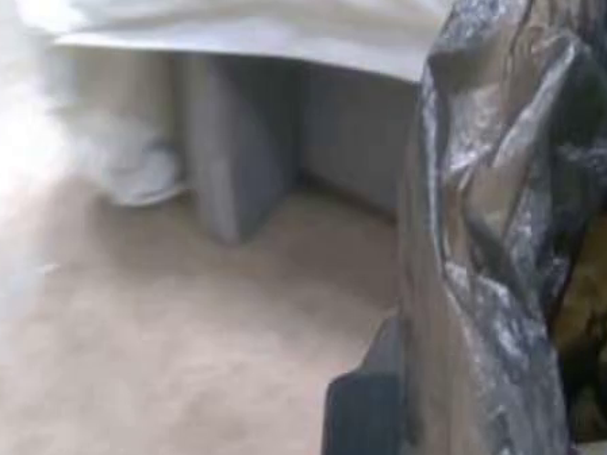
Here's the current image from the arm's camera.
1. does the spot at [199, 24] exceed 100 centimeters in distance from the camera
Nope
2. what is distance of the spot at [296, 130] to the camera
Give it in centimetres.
79 centimeters
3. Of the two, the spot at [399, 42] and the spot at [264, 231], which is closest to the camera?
The spot at [399, 42]
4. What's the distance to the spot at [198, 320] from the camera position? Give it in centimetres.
67 centimeters
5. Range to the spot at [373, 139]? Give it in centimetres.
74 centimeters
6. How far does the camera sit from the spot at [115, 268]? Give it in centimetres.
73 centimeters
